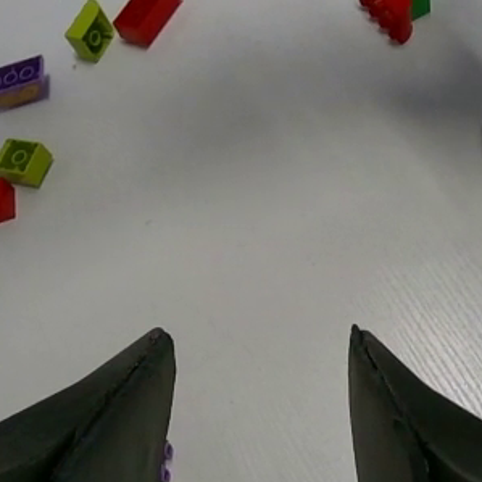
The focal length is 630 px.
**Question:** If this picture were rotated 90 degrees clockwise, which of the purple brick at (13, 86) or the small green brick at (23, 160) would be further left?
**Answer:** the small green brick

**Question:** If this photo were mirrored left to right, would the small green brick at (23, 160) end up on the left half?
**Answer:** no

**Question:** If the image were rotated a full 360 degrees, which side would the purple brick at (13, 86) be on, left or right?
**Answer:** left

